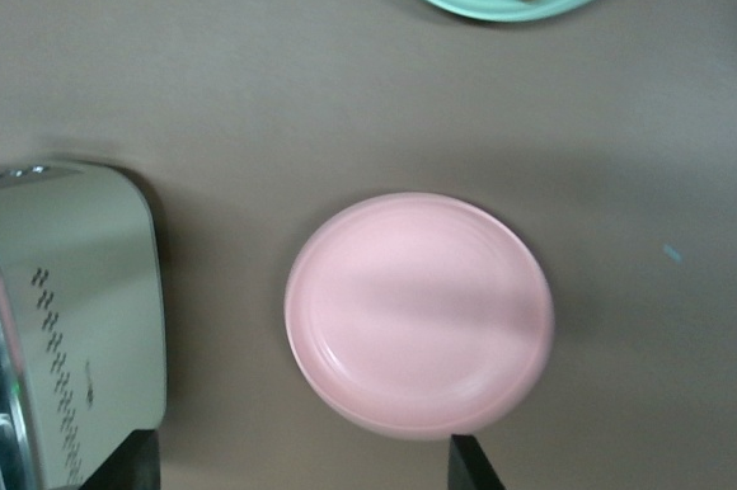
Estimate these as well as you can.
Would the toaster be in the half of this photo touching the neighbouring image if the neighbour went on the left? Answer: yes
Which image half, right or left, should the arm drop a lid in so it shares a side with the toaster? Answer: left
